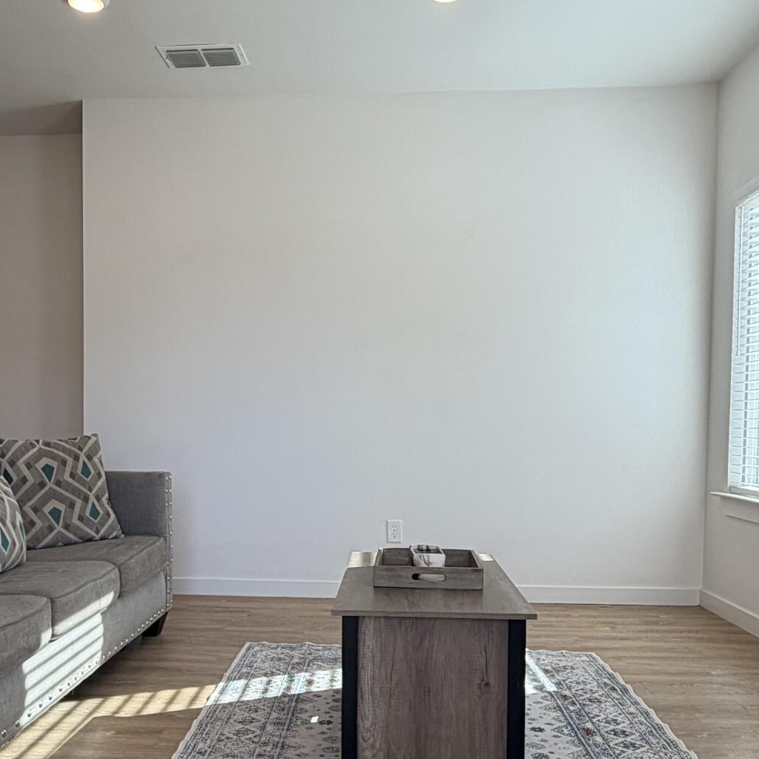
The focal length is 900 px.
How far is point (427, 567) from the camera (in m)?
2.760
